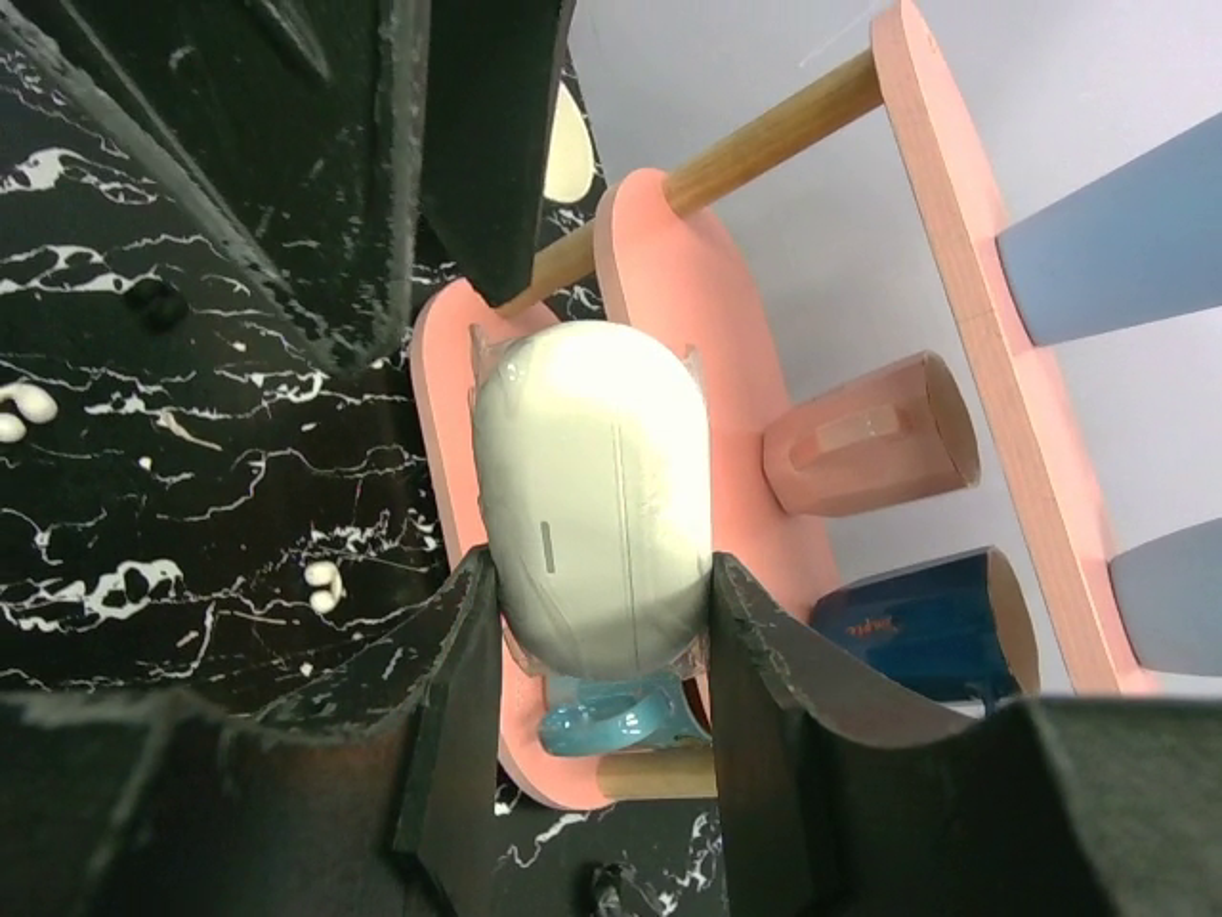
> Let's figure out how wide the charging case is. (Unit: cm) Tell me briefly.
About 3.8cm across.
> Let me know the length of the charging case. (Unit: cm) Tell me briefly.
Around 6.2cm, longest side.
> Quick one: the dark blue mug @ column 930, row 625 or the charging case, which is farther out from the camera? Answer in a sentence.
The dark blue mug is the more distant one.
> Can you estimate how far the charging case @ column 587, row 411 is from the dark blue mug @ column 930, row 625, in cm? Tell me briefly.
~33.7cm
